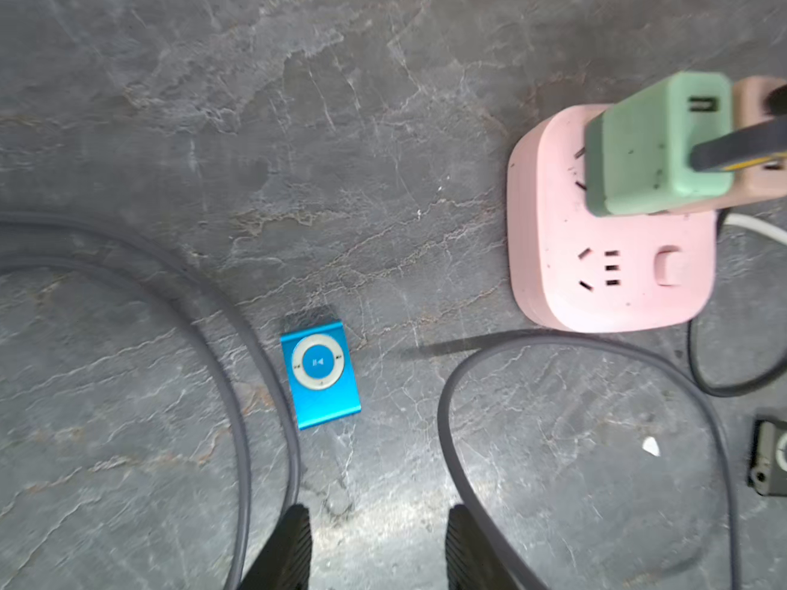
Query: Report the depth value at the pink power strip. Roughly is fine.
Result: 183 mm from the camera.
Query: Looking at the picture, what's the actual width of the green adapter? Roughly is fine.
Result: About 45 mm, judging by the image.
Query: How far into the scene is the green adapter, counting from the camera? Roughly is fine.
Result: It's roughly 149 mm from the lens.
